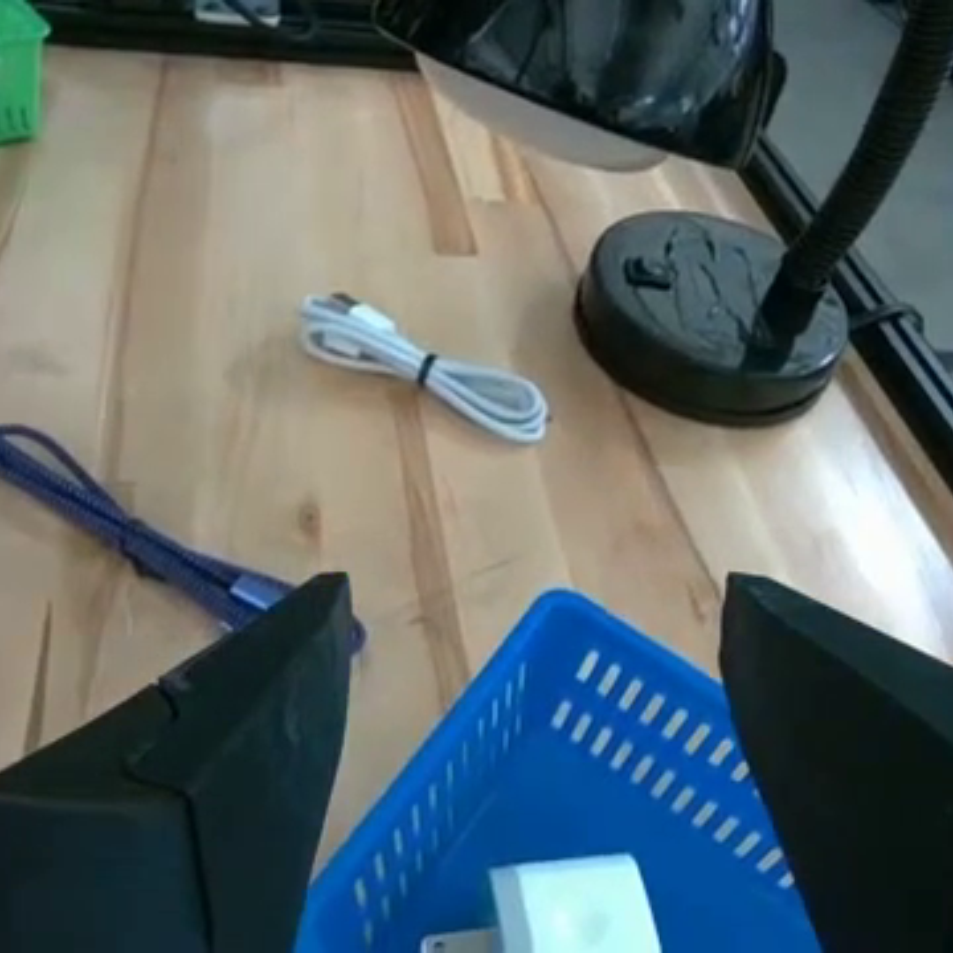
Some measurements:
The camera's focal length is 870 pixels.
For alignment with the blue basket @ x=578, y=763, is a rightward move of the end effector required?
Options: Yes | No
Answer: Yes
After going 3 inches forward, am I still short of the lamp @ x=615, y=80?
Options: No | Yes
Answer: Yes
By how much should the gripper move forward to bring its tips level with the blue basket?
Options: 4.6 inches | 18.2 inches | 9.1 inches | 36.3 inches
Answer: 4.6 inches
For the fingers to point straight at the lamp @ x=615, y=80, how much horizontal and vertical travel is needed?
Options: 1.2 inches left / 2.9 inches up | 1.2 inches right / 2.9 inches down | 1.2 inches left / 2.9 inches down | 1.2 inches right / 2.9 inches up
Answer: 1.2 inches right / 2.9 inches up
